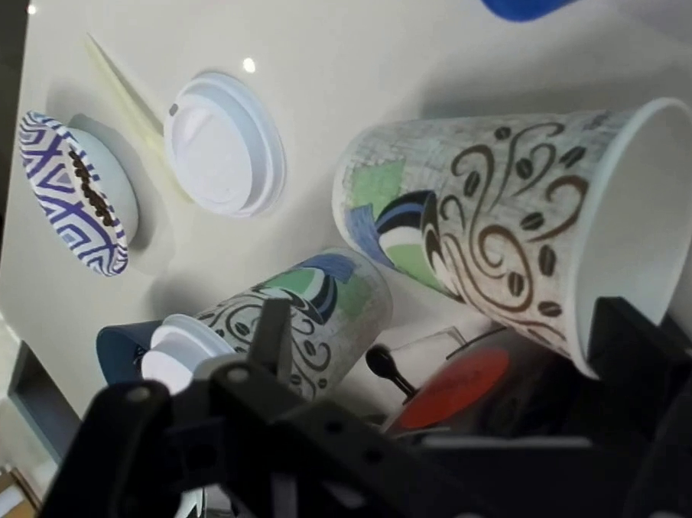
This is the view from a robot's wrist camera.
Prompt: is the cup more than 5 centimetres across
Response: Yep.

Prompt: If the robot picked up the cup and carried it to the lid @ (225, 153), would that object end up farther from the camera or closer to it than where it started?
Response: Farther.

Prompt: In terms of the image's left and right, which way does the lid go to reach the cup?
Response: Right.

